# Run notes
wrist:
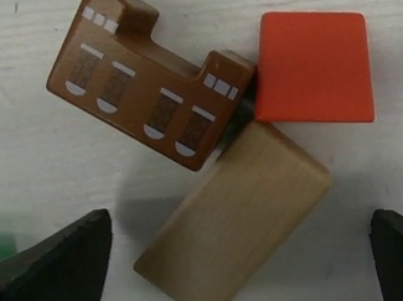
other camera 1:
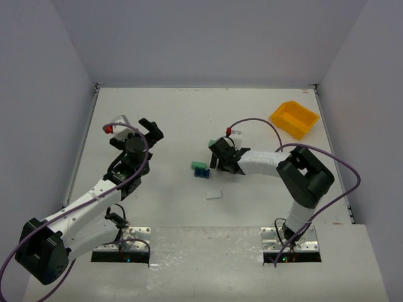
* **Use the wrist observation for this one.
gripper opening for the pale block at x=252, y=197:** 2.9 centimeters
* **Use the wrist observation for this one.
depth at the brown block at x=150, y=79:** 11.7 centimeters
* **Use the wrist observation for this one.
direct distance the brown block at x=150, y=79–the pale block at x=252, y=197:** 4.4 centimeters
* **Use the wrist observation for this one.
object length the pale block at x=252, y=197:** 5.9 centimeters
